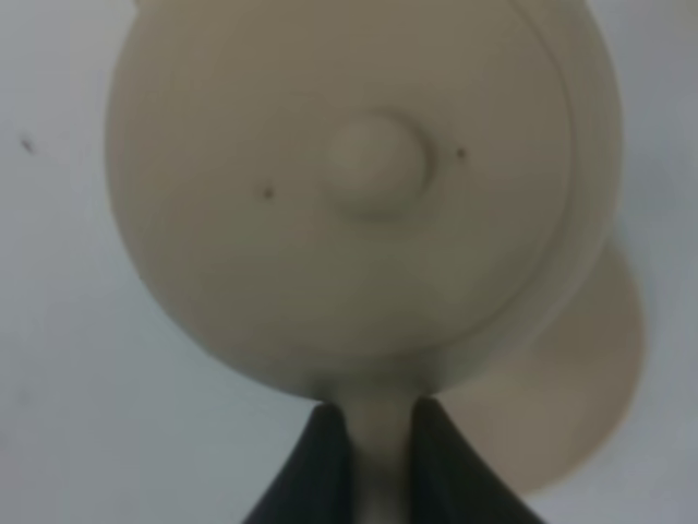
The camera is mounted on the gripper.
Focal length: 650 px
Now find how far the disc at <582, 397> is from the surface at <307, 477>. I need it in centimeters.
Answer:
16.1 cm
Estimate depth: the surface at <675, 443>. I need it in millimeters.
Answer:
234 mm
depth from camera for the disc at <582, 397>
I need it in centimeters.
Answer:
22.5 cm
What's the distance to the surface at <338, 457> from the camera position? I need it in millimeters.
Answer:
95 mm
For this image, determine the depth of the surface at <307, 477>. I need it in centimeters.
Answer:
9.0 cm
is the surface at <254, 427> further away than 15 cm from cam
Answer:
yes
